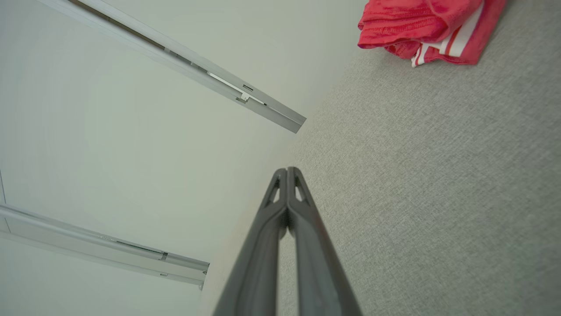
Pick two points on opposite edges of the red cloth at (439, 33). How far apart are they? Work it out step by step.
Physical size ≈ 12.9 cm
Edges: (361, 33), (491, 33)
Size in pixels = 491 − 361 = 130 px
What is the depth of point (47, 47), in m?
0.633
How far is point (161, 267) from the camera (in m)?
1.191
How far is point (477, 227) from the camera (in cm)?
13.3
